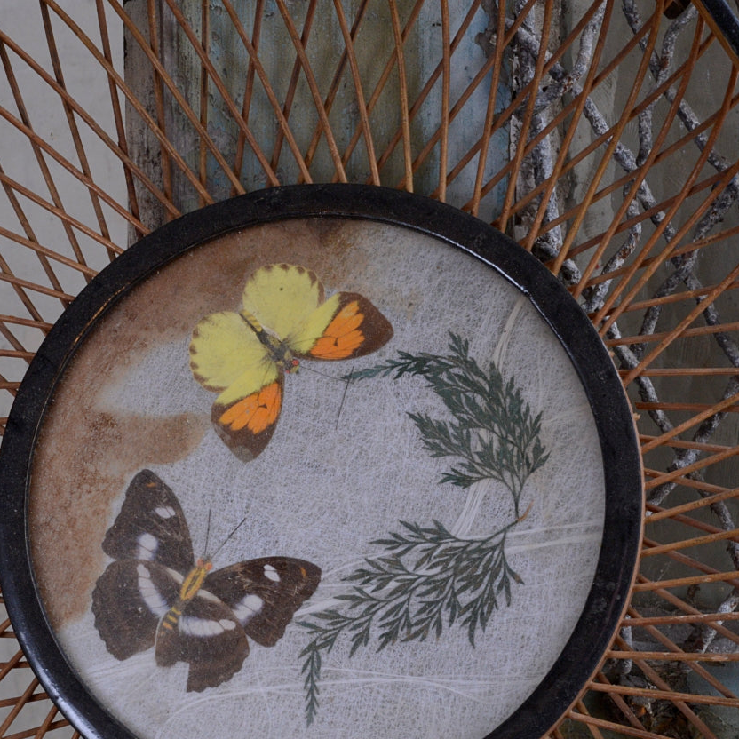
The black round frame sits 37.8 cm from the camera.
